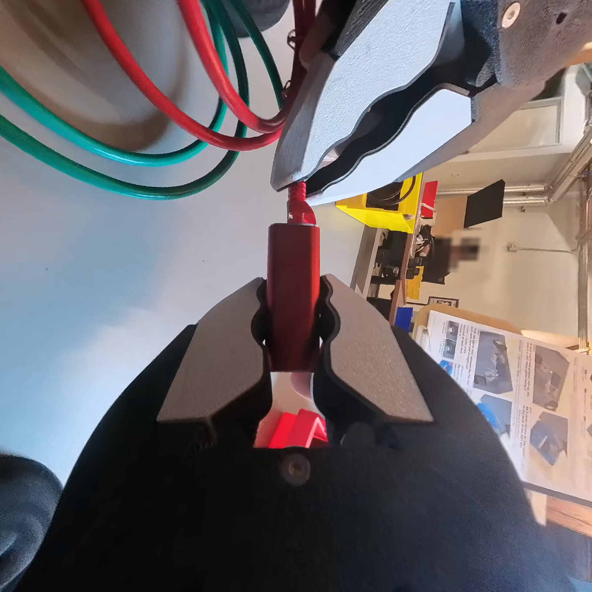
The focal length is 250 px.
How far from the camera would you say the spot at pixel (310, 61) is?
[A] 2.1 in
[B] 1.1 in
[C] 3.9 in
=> C
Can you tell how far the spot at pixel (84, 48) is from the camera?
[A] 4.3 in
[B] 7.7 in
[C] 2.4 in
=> A
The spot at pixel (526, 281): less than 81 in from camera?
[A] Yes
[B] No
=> B
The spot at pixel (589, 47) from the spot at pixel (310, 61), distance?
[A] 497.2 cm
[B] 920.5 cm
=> A
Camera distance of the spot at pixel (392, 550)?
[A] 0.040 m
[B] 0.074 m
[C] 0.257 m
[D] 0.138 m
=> A
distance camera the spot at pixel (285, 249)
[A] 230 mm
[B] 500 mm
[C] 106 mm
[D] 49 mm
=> C
